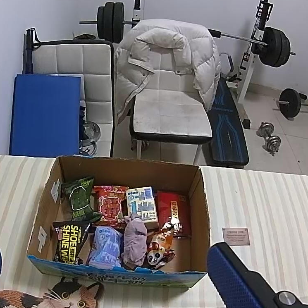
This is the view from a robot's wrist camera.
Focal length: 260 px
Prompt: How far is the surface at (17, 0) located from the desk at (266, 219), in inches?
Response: 46.3

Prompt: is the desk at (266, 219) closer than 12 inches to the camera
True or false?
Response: false

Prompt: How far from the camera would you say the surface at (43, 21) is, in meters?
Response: 1.108

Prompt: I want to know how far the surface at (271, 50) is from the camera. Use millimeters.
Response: 1672

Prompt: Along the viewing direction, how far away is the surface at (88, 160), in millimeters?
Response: 547

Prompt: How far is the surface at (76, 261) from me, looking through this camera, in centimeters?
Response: 45.4

